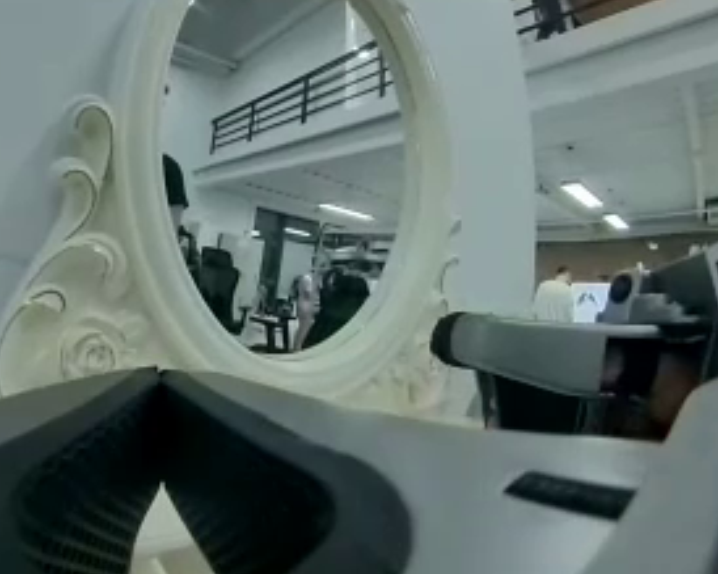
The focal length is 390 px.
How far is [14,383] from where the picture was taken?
0.851 feet

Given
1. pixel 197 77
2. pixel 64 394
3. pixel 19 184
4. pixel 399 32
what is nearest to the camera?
pixel 64 394

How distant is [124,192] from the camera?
30.0 centimetres

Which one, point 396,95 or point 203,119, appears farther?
point 396,95

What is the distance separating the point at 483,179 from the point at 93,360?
2.874 ft

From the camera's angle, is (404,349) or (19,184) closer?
(19,184)

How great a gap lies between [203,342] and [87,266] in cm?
13.8

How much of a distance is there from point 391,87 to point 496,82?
0.526 m

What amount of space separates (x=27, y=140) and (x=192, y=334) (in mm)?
261

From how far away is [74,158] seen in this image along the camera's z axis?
26.8 centimetres

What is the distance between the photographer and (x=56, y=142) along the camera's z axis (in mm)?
291

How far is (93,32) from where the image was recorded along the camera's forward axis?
296 millimetres

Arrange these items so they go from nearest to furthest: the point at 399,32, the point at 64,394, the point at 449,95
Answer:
1. the point at 64,394
2. the point at 399,32
3. the point at 449,95

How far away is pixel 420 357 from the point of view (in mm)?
667

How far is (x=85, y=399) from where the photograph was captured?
84 mm

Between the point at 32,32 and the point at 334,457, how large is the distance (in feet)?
1.487

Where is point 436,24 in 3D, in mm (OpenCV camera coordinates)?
(217, -552, 813)

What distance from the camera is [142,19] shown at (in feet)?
0.963

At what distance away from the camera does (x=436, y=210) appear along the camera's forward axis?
2.272ft

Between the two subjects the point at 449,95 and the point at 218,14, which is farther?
the point at 449,95

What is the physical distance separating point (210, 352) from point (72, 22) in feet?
1.294

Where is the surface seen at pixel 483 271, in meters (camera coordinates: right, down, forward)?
(0.272, -0.028, 0.948)

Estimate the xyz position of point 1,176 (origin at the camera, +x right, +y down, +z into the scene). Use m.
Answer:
(-0.327, -0.087, 0.257)
